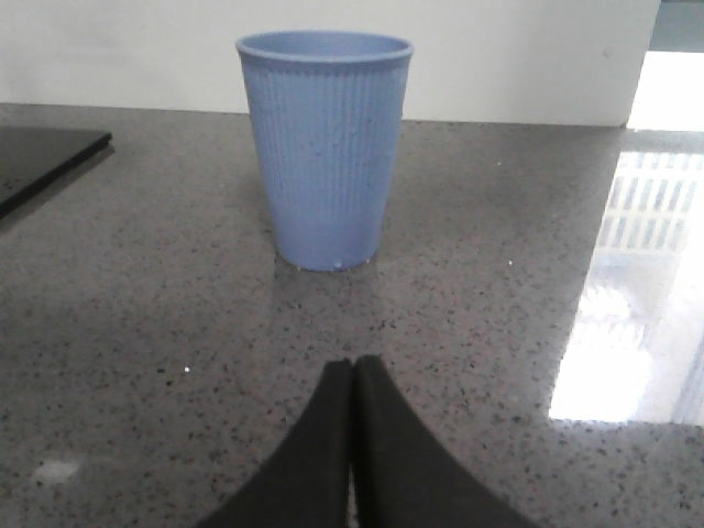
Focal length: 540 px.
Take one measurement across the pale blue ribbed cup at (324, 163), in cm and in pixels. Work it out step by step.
Real size ≈ 12.7 cm
Edges: (324, 31), (324, 271)
Apparent size = 271 - 31 = 240 px
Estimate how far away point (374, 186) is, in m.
0.261
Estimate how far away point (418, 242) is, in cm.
31.2
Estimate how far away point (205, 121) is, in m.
0.514
